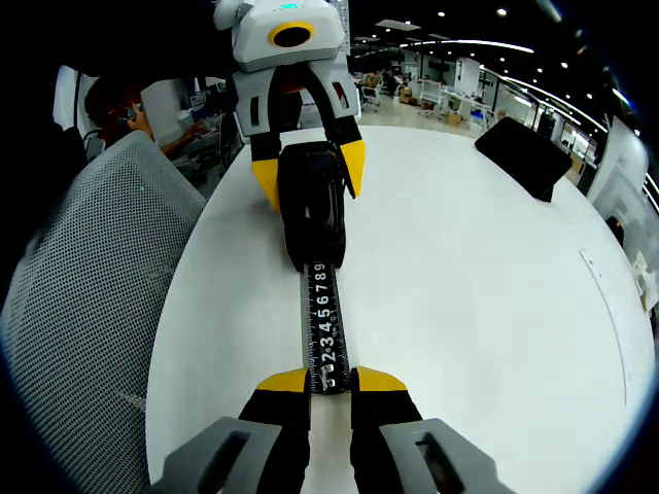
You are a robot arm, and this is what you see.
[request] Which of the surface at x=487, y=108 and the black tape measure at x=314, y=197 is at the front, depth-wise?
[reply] black tape measure at x=314, y=197
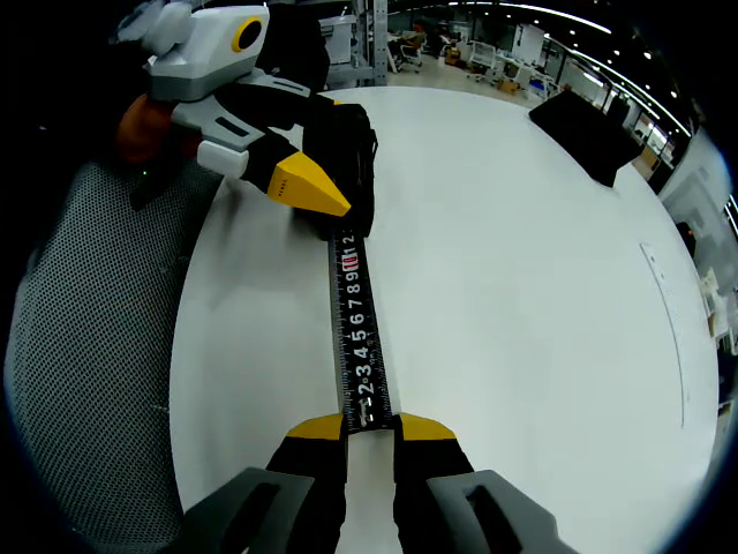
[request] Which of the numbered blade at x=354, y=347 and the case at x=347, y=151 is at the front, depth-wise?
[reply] numbered blade
